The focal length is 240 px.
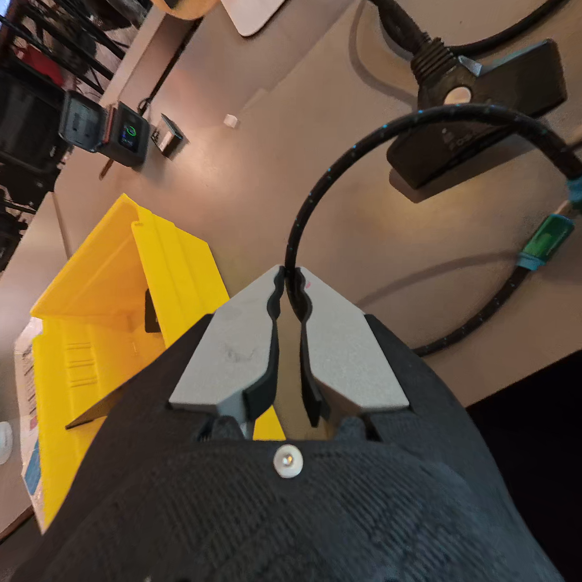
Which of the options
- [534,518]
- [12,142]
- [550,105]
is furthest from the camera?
[12,142]

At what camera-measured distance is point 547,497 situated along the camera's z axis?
18.6 cm

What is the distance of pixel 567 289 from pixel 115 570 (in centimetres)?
23.2

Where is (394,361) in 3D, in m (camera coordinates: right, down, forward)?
(0.032, 0.022, 0.076)

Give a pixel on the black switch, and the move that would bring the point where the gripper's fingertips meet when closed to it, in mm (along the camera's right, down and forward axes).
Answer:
(472,148), offset (124, -82, 13)

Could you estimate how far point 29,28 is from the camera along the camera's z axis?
2.81 m

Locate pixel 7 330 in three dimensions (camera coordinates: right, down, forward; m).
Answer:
(-0.703, 0.098, 0.605)

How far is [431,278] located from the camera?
187mm

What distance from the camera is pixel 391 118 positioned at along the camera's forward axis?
215mm

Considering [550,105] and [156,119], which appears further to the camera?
[156,119]

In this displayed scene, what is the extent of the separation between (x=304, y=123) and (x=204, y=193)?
151 millimetres

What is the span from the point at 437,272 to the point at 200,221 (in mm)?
278

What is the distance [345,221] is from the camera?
8.86 inches

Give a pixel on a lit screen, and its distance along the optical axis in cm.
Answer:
[129, 135], 37.4 cm

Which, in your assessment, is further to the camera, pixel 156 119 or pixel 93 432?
pixel 156 119

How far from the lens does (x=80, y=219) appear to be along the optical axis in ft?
1.60

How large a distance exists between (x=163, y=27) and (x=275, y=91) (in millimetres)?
327

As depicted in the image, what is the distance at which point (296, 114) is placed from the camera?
26.4 centimetres

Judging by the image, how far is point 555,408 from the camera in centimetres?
16.3

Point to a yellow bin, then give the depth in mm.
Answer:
[120, 283], 301 mm

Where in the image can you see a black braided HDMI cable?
(412, 122)
